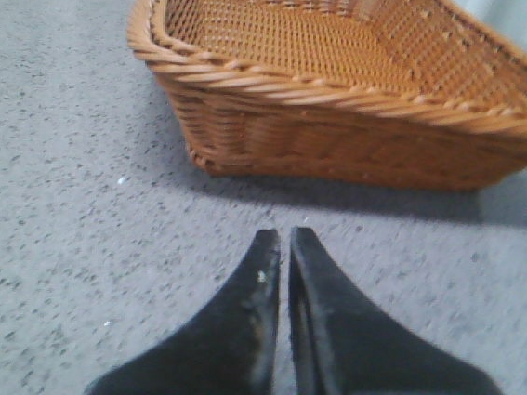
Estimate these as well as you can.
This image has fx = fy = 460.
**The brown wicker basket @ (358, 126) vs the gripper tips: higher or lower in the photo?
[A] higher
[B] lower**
[A]

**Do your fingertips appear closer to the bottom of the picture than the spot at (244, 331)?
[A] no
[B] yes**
[A]

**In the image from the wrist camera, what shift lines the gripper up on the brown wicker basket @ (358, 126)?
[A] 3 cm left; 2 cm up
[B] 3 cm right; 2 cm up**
[B]

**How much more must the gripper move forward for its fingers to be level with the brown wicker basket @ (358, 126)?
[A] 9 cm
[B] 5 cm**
[A]

